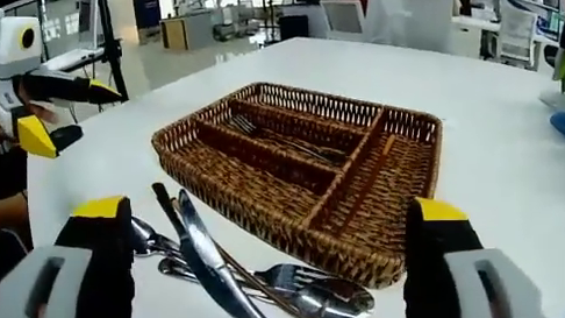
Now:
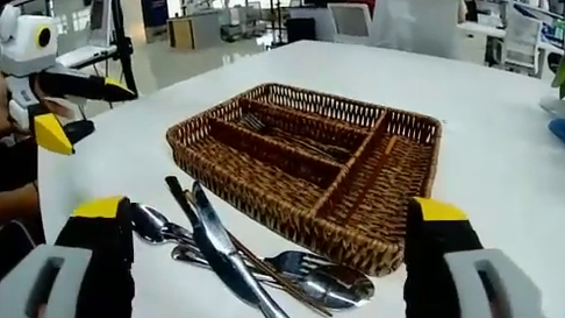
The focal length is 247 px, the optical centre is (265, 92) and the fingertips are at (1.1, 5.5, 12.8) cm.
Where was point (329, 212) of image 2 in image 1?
[324, 221]
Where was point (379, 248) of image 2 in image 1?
[379, 262]
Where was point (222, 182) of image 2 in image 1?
[209, 189]
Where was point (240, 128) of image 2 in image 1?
[228, 131]
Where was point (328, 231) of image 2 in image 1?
[322, 243]
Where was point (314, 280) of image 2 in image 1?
[309, 294]
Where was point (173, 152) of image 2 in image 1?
[160, 157]
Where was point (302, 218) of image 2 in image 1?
[294, 229]
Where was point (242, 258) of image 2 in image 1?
[231, 271]
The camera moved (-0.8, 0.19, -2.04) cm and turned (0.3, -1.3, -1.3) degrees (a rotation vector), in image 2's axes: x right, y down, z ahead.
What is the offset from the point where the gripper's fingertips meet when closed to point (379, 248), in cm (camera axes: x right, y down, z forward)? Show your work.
Match in image 1: (379, 262)
Lens distortion: too large to triangulate
Depth by eye ≈ 15.2 cm
Right of the camera ≈ 9.1 cm
Down from the camera ≈ 12.4 cm
From the fingertips = (right, down, depth) - fingertips = (9.1, 12.4, 15.2) - (1.1, 5.5, 12.8) = (8.0, 6.9, 2.4) cm
Would the fingertips close on that exact spot? no
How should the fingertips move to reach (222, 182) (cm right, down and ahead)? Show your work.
Match in image 1: (209, 189)
Lens distortion: small
Corrected for the turn = (209, 189) rotated by (-0.3, 1.3, 1.3) degrees = (213, 189)
Disparity in x = 213 - 222 = -9 px, too small to triangulate
Depth by eye ≈ 27.3 cm
Right of the camera ≈ -5.0 cm
Down from the camera ≈ 10.5 cm
From the fingertips = (right, down, depth) - fingertips = (-5.0, 10.5, 27.3) - (1.1, 5.5, 12.8) = (-6.1, 5.0, 14.5) cm
Would the fingertips close on that exact spot? no
